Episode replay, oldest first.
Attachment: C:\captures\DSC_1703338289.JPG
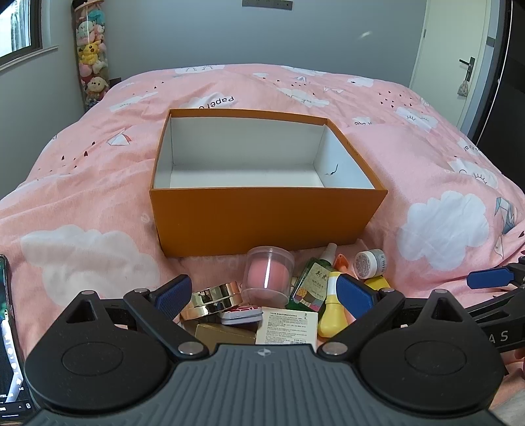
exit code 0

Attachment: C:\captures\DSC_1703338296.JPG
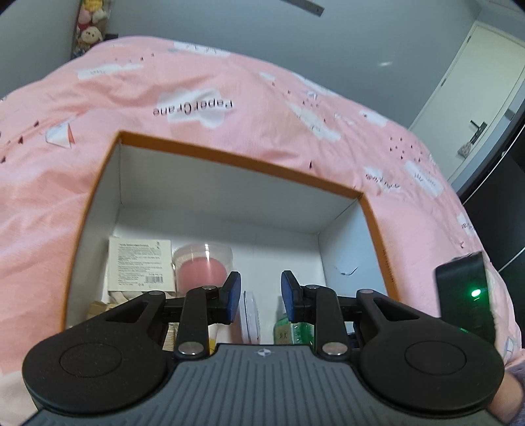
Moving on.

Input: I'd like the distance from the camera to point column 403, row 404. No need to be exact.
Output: 35 mm.
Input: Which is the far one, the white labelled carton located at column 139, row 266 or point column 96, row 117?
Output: Point column 96, row 117.
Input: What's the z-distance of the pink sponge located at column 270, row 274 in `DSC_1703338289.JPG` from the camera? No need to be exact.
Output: 271 mm.
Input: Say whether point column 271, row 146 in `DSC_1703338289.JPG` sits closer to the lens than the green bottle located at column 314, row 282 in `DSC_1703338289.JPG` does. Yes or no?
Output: No.
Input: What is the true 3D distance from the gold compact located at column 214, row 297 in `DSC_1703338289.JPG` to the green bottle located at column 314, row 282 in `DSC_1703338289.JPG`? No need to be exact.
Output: 128 mm.
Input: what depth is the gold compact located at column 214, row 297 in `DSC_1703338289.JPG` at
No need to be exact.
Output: 249 mm.
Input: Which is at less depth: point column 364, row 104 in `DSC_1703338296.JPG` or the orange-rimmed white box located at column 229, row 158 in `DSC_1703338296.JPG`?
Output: The orange-rimmed white box located at column 229, row 158 in `DSC_1703338296.JPG`.
